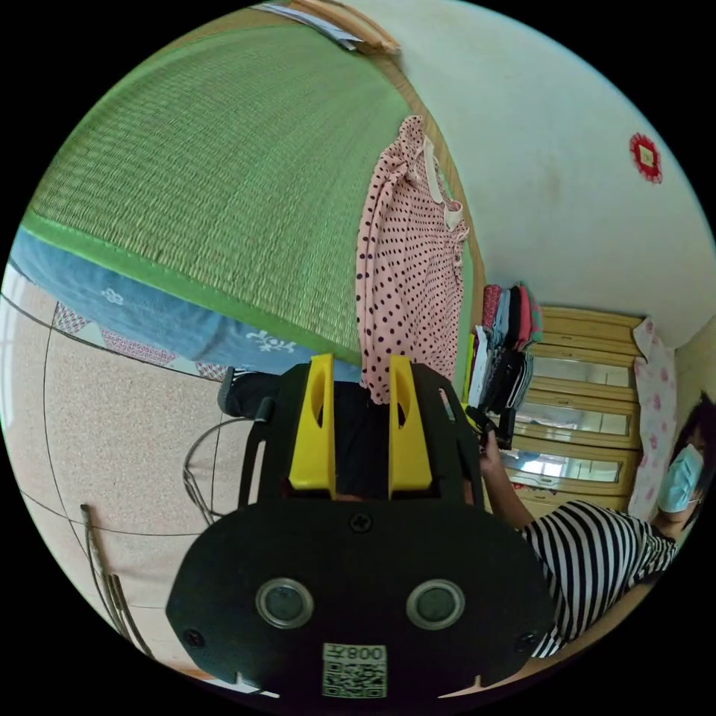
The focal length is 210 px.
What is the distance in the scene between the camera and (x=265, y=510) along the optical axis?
48 mm

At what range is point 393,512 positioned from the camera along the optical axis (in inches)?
1.92

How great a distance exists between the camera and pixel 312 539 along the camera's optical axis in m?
0.042

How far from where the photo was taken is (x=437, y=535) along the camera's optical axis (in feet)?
0.140

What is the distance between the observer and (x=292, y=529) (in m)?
0.044

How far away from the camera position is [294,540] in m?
0.042

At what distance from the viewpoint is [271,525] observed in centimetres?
4.4

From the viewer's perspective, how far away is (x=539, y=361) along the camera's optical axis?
1875 millimetres

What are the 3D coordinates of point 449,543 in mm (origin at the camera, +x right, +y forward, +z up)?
(23, 40, -48)

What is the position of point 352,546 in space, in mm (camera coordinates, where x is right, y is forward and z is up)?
(-2, 41, -46)

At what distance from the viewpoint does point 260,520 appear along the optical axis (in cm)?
4.5
